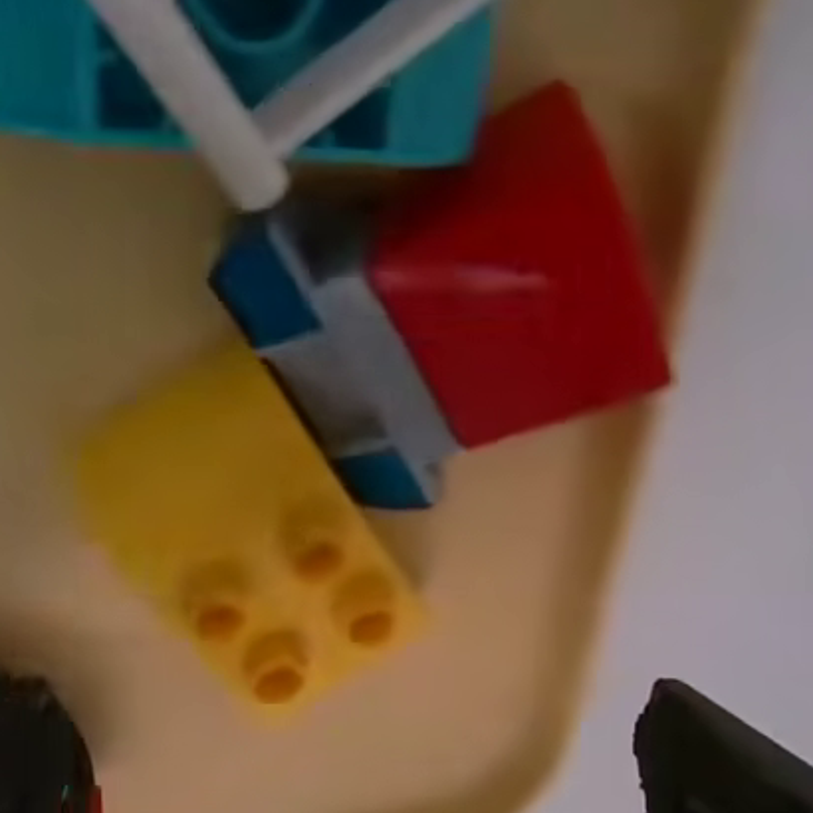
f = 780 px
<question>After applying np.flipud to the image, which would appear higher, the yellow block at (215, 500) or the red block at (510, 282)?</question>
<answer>the yellow block</answer>
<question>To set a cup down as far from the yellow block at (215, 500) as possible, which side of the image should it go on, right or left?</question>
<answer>right</answer>
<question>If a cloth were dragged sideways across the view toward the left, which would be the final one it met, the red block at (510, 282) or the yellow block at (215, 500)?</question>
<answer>the yellow block</answer>
